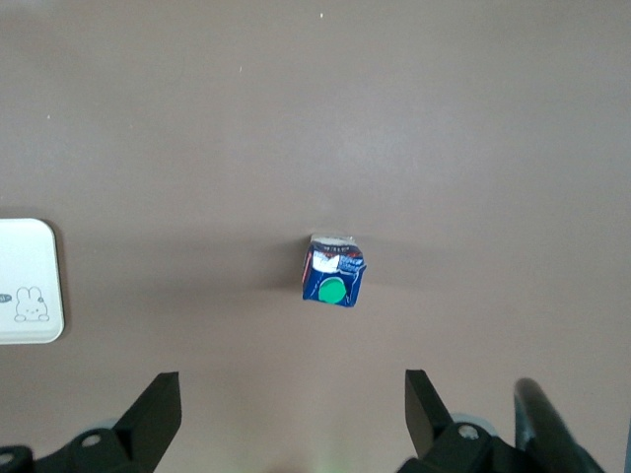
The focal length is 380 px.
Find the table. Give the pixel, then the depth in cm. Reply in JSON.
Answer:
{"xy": [293, 377], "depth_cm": 70.7}

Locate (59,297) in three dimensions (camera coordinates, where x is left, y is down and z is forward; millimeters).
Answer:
(451, 103, 661)

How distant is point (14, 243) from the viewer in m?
0.641

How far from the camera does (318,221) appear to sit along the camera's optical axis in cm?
66.0

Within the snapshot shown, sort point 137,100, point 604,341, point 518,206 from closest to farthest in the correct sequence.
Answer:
point 137,100 → point 518,206 → point 604,341

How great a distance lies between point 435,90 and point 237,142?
1.115 ft

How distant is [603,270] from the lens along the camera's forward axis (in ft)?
2.254

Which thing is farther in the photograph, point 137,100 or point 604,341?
point 604,341

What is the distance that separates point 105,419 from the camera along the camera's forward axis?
0.712 metres

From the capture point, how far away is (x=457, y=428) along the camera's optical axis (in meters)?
0.104

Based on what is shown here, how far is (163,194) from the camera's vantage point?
2.119ft

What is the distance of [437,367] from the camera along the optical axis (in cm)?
71.1

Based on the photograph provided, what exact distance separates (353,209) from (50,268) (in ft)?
1.740

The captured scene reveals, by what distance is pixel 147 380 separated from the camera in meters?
0.701

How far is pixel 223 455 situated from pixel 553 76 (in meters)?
0.904

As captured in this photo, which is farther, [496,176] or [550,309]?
[550,309]

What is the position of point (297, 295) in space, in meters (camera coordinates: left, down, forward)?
(0.037, 0.102, 0.681)

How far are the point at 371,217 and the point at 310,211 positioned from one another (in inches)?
4.17
